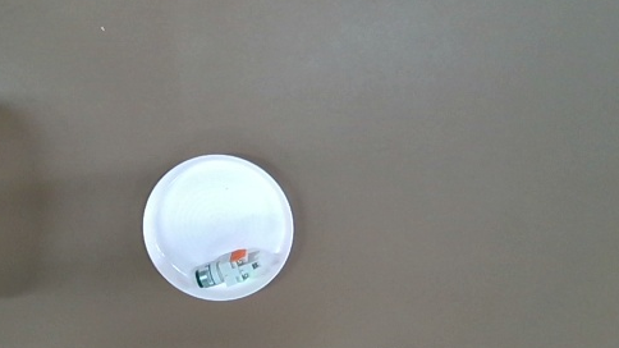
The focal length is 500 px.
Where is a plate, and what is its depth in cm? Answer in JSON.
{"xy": [218, 205], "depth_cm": 61.6}
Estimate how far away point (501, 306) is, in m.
0.63
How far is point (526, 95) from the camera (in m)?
0.59
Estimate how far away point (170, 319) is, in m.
0.65
